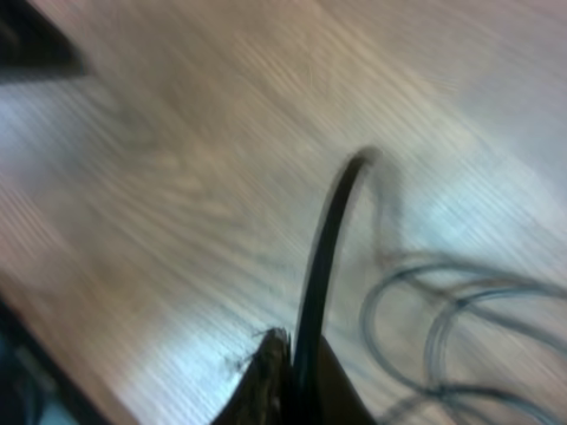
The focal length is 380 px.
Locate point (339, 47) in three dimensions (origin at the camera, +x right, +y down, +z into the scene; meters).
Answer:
(0.041, -0.120, 0.276)

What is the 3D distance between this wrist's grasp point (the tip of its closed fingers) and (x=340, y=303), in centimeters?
19.1

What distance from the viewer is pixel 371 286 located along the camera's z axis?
0.896ft

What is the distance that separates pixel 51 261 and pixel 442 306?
0.325 metres

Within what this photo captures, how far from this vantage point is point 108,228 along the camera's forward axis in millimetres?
329

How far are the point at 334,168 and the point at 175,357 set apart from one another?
0.198 m

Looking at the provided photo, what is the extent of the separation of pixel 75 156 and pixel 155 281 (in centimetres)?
12.9

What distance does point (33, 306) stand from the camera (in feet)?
1.147

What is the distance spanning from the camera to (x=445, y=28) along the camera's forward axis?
25.7cm

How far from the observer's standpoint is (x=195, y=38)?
306mm

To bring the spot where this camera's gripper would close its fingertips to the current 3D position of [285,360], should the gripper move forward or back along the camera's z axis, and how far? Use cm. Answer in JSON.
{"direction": "back", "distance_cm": 1.8}

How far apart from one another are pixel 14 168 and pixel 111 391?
0.704ft

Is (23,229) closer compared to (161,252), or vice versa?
(161,252)

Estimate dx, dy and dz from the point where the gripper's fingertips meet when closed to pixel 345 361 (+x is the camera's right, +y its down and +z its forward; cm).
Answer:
(4.1, 7.5, 18.4)

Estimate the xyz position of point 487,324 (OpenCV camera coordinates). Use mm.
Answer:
(139, 76, 253)

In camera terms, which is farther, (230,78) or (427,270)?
(230,78)

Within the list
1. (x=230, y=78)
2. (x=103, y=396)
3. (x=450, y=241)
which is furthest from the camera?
(x=103, y=396)

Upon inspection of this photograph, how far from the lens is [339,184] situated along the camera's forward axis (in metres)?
0.278

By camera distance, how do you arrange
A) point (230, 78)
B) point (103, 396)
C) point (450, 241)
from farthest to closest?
point (103, 396), point (230, 78), point (450, 241)

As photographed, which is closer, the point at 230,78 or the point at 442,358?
the point at 442,358

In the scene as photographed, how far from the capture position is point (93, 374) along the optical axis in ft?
1.099

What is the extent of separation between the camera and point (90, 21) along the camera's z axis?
33.1 centimetres

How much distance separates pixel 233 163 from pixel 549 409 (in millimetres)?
279

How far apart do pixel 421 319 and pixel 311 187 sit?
122 mm

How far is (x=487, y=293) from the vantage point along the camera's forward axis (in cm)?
25.3

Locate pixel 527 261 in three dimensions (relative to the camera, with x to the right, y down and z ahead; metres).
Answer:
(0.163, 0.033, 0.246)

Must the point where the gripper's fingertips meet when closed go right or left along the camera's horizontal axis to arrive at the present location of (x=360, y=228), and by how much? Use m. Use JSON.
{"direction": "right", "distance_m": 0.051}
